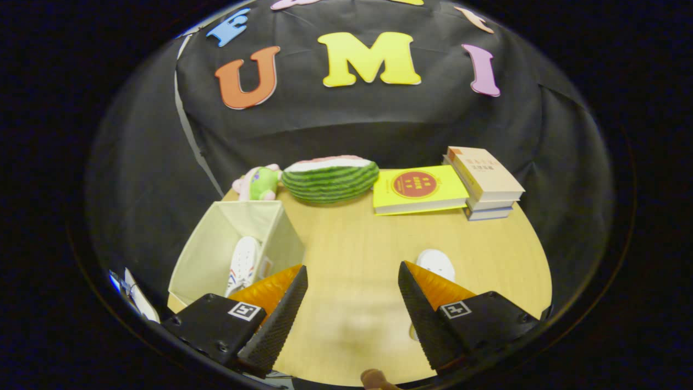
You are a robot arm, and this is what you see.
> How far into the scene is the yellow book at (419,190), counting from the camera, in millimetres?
472
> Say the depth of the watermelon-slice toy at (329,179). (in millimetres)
461
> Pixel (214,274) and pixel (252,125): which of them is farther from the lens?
pixel (252,125)
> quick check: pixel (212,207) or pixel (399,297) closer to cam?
pixel (399,297)
